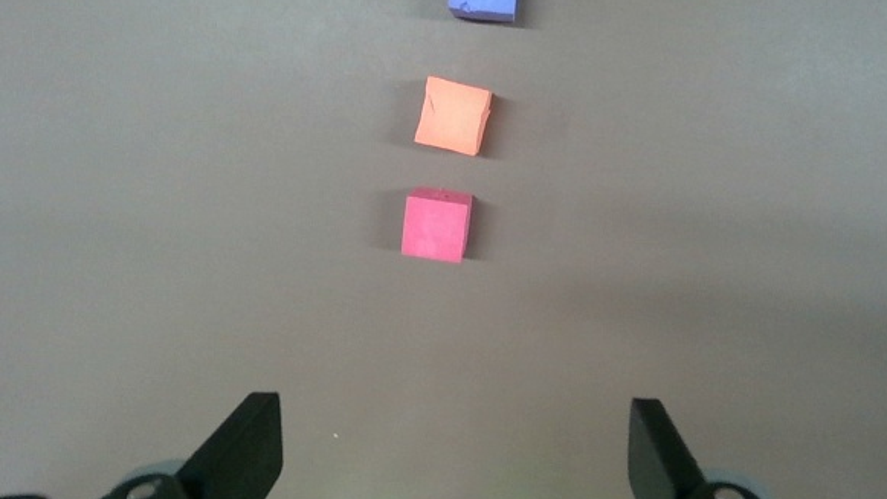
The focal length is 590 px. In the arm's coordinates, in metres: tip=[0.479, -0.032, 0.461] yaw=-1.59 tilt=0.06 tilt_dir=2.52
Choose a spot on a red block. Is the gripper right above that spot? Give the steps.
Red block: pixel (438, 212)
Going straight down, the gripper lands at: (499, 205)
Offset right in the picture ≈ -0.057 m
Offset up in the picture ≈ 0.001 m
Picture right, in the arm's axes = (cos(yaw), sin(yaw)) = (cos(-1.59), sin(-1.59)) = (-0.019, -1.000)
Picture up, in the arm's axes = (-sin(yaw), cos(yaw)) = (1.000, -0.019)
Move = offset right × picture right + offset up × picture up = -0.057 × (-0.019, -1.000) + 0.001 × (1.000, -0.019) = (0.002, 0.057) m
Target = tip + move = (0.479, -0.032) + (0.002, 0.057) = (0.481, 0.025) m
Length of the move = √(0.002² + 0.057²) = 0.057 m
Lined up (within 0.02 m)? 0.057 ≥ 0.02, so no
